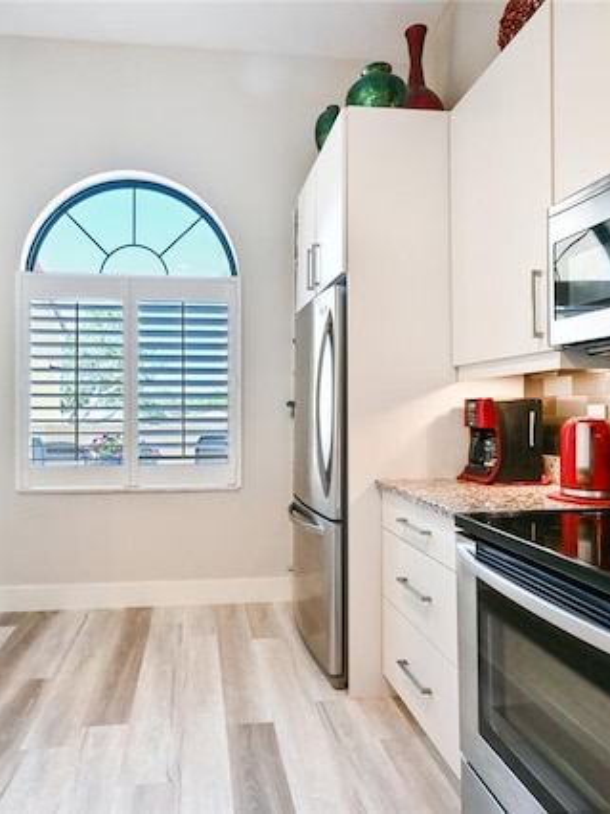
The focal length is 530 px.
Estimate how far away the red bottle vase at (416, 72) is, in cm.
240.8
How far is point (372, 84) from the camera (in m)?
2.252
